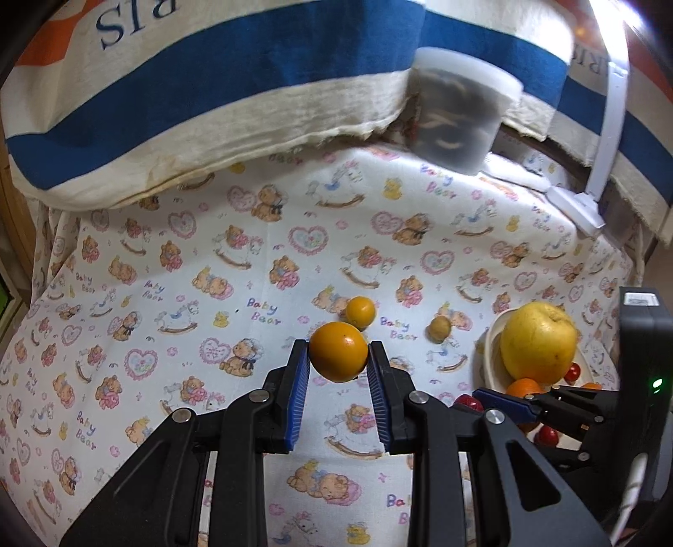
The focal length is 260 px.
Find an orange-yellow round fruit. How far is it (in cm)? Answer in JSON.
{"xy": [339, 357], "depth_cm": 10.8}
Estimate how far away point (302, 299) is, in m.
0.26
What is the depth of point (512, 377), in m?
0.21
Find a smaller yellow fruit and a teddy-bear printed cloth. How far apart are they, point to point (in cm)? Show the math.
Smaller yellow fruit: pixel (361, 312), depth ≈ 23.0 cm
Teddy-bear printed cloth: pixel (168, 295), depth ≈ 23.4 cm
Difference across the image ≈ 20.0 cm
Depth difference = 23.4 - 23.0 = 0.4 cm
Distance = sqrt(difference across the image^2 + depth difference^2) = sqrt(20.0^2 + 0.4^2) = 20.0 cm
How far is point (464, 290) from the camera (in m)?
0.27
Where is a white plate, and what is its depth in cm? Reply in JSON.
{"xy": [488, 349], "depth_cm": 20.6}
